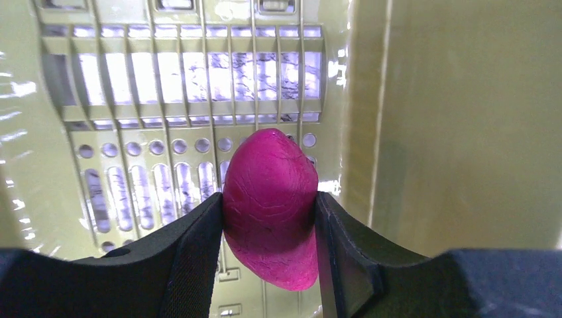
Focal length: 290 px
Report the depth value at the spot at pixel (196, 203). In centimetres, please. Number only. 22
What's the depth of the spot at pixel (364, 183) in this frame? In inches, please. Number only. 8
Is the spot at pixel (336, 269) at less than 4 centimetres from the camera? no
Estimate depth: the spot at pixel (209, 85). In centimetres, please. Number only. 20
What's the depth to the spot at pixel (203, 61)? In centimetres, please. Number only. 19
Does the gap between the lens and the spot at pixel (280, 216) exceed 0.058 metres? yes
